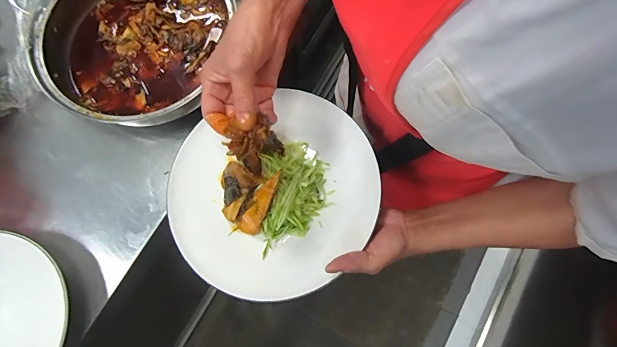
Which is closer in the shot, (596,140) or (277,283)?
(596,140)

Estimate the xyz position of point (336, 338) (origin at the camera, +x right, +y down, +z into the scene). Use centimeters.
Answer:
(9.7, 56.9, 116.1)

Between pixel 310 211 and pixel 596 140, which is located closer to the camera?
pixel 596 140

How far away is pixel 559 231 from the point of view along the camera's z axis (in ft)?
1.061

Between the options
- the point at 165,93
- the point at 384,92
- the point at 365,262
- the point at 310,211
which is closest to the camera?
the point at 384,92

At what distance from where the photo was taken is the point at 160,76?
0.487 meters

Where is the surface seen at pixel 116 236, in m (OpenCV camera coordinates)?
(-0.255, 0.083, 0.447)

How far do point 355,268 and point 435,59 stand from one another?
0.234 metres

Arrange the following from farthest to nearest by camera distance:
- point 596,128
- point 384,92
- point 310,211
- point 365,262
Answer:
1. point 310,211
2. point 365,262
3. point 384,92
4. point 596,128

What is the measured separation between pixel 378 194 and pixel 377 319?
93.3 centimetres

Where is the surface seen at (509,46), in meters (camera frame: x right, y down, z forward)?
(0.107, -0.067, 0.178)

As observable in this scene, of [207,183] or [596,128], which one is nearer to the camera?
[596,128]

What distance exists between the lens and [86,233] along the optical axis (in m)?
0.445

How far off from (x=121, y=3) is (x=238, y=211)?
38.3cm

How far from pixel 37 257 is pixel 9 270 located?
3.2 cm

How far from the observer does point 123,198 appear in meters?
0.461

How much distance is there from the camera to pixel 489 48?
18.6cm

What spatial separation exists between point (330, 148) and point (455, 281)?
899mm

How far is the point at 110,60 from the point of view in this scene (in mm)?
494

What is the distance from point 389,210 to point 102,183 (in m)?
0.390

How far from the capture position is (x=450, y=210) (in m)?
0.385

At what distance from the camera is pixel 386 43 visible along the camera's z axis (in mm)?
235

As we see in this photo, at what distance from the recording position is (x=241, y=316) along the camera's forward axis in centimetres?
112.8
